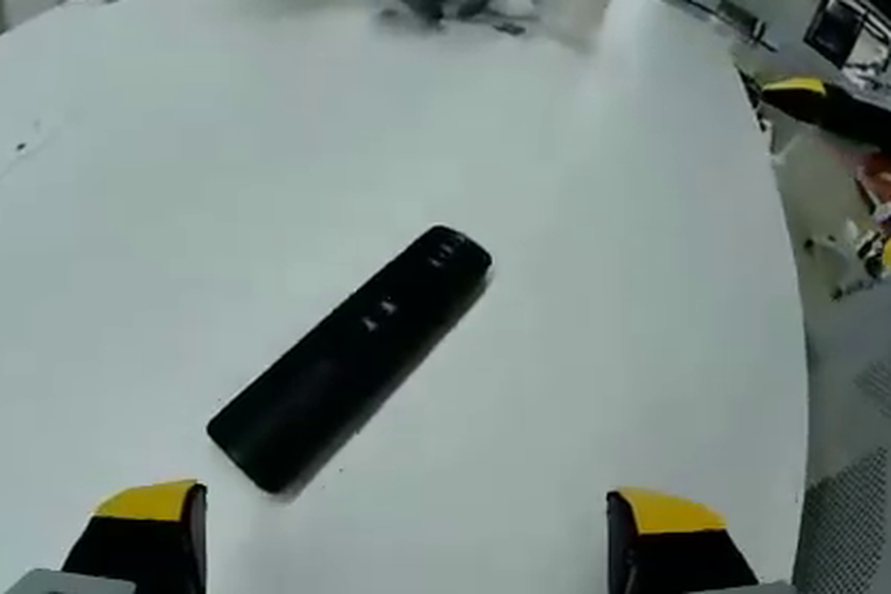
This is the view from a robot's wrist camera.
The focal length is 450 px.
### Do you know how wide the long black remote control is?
about 1.5 inches

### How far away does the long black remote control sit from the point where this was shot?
about 6.2 inches

